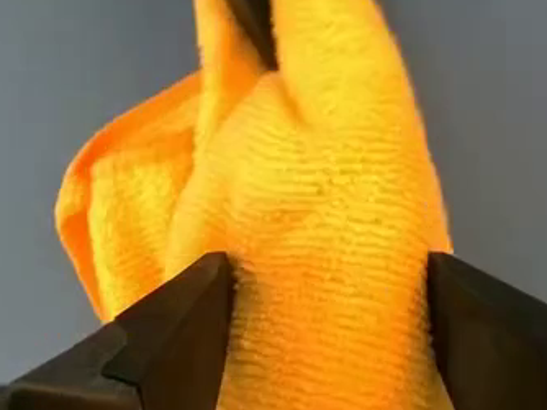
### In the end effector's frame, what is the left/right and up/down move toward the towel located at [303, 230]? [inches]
Correction is 0.2 in left and 0.4 in up.

